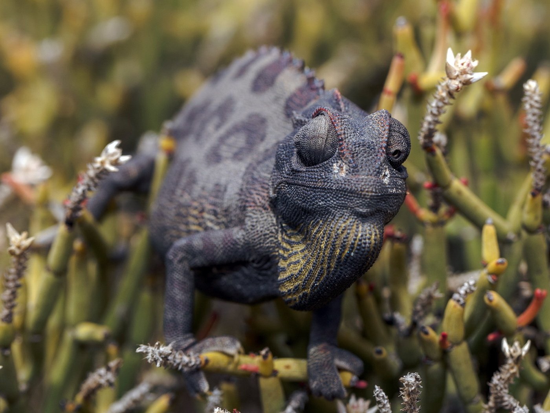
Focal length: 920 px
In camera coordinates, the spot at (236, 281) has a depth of 191 millimeters.
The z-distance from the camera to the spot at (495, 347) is 209 millimeters.
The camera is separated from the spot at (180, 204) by 204 millimeters.
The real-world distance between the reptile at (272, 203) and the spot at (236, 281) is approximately 22 millimeters.
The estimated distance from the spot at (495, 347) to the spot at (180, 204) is 78 millimeters.
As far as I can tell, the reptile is 178 millimeters from the camera.
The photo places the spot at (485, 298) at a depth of 181 millimeters.
